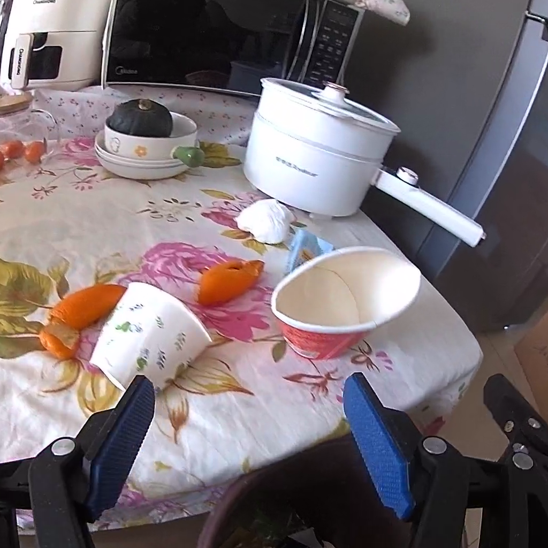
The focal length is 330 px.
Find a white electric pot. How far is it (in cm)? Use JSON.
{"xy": [316, 147], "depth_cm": 41.8}
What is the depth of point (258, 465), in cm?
22.5
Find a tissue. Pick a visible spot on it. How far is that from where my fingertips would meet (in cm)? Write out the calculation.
Where the fingertips would meet: at (248, 383), depth ≈ 13.1 cm
Tissue: at (269, 219), depth ≈ 40.4 cm
Ahead = object depth - fingertip depth = 40.4 - 13.1 = 27.3 cm
Right of the fingertips ≈ 2.5 cm
Down from the fingertips ≈ -13.2 cm
Straight-line distance = sqrt(ahead^2 + right^2 + down^2) = sqrt(27.3^2 + 2.5^2 + (-13.2)^2) = 30.4 cm
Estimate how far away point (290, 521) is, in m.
0.414
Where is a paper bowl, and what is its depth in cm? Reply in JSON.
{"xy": [346, 292], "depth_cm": 28.8}
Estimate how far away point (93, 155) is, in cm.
50.6
